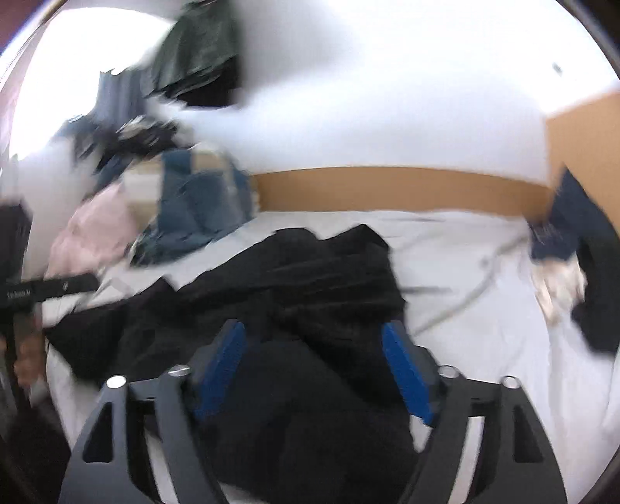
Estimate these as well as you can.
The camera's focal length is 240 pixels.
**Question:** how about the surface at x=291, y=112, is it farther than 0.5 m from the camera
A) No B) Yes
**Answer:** B)

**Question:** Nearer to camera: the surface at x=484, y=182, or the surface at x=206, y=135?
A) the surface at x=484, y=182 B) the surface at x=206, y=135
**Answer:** A)

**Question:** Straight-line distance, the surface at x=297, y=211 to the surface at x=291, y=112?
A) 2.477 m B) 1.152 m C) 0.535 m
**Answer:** C)

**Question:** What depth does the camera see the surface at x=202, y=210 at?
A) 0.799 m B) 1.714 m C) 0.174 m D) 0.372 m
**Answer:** A)

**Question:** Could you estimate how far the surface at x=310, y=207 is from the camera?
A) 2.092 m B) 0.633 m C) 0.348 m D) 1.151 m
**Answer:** D)

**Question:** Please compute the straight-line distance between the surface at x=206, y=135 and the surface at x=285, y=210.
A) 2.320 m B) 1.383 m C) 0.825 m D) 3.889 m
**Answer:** C)

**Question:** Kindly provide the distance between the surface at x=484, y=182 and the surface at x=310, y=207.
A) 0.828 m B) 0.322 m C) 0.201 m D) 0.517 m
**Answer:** A)

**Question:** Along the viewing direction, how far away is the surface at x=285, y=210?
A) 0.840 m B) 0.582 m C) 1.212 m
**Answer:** C)

